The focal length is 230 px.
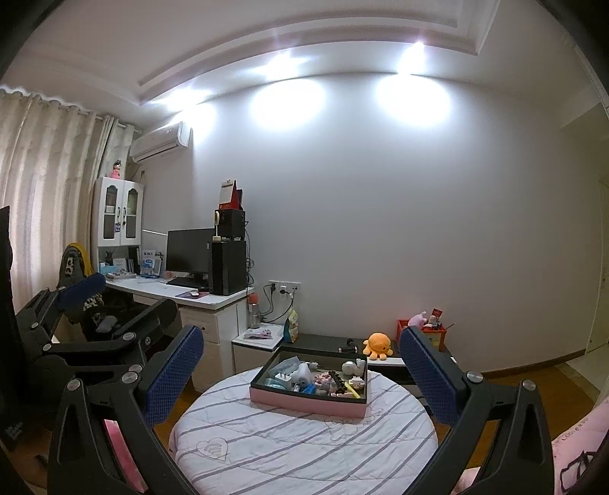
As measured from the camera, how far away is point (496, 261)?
1.30 m

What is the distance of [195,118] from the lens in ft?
6.20

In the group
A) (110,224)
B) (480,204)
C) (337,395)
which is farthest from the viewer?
(110,224)

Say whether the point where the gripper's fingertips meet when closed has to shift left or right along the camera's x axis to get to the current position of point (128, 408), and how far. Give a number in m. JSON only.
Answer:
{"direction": "left", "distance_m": 0.058}

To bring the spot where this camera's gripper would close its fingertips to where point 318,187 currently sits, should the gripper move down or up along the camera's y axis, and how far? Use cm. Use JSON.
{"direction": "up", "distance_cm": 55.6}

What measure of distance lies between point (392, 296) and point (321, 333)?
1.910 feet

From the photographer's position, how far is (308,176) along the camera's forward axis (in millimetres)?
1628

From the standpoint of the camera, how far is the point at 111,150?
1788mm

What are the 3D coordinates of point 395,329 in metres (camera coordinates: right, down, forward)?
(0.689, 0.490, 1.535)

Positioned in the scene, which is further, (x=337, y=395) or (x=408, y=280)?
(x=408, y=280)

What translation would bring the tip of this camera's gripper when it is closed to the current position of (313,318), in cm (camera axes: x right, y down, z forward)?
(10.4, 38.3, 155.7)

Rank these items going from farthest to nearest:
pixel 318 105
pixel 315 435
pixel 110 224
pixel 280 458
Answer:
pixel 110 224
pixel 318 105
pixel 315 435
pixel 280 458

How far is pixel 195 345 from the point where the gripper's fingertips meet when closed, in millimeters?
59

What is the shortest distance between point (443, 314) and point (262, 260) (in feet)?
4.66

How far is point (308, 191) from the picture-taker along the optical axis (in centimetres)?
163.5

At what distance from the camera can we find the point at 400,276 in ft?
4.95

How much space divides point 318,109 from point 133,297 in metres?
2.06

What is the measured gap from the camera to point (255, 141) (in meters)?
1.72

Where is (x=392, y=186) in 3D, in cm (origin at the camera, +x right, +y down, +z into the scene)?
(64.6, -51.9, 148.1)

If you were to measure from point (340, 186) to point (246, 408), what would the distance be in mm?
1471

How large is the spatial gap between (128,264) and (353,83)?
2832 millimetres

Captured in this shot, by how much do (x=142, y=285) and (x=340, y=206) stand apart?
1729mm

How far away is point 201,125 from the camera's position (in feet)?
6.13

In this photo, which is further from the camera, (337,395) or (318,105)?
(318,105)

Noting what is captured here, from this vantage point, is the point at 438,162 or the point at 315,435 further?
the point at 438,162

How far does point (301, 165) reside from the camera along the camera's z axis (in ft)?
5.37

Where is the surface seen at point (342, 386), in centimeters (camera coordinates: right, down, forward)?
(10.1, 29.2, 48.6)
